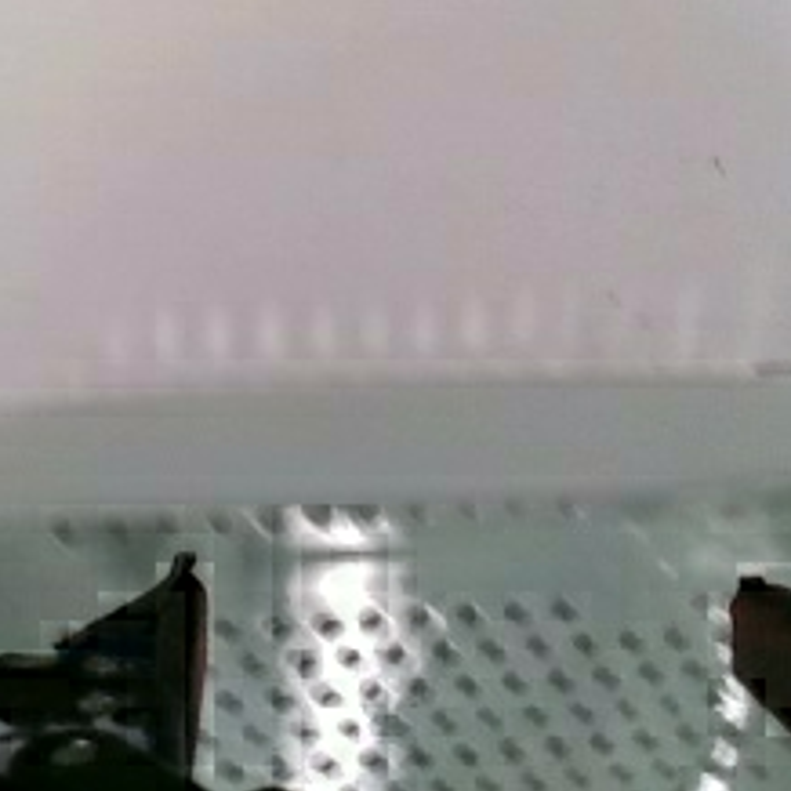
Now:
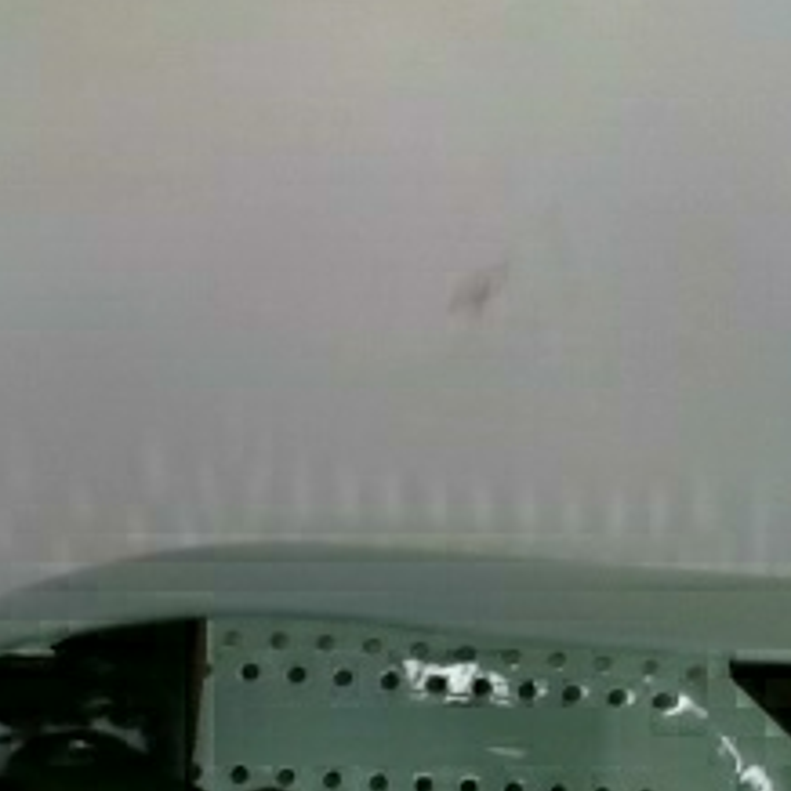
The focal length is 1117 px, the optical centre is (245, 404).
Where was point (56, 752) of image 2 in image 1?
on the gripper
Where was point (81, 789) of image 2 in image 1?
on the gripper
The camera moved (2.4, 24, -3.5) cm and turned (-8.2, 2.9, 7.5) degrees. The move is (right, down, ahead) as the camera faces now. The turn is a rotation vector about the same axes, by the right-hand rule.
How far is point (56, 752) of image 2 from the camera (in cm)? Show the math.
Match in image 1: it moves with the camera, so can't triangulate
Estimated depth ≈ 10.3 cm
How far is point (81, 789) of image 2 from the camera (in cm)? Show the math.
Match in image 1: it moves with the camera, so can't triangulate
Estimated depth ≈ 9.7 cm
